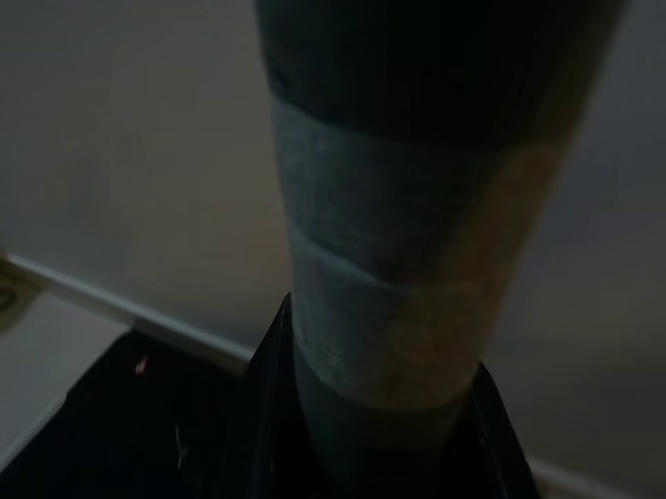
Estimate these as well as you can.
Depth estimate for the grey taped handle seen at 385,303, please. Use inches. 2.7
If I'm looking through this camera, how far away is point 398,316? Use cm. 6.7
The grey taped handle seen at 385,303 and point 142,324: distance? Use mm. 761
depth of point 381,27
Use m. 0.082
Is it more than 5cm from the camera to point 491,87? yes
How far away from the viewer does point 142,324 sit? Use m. 0.735
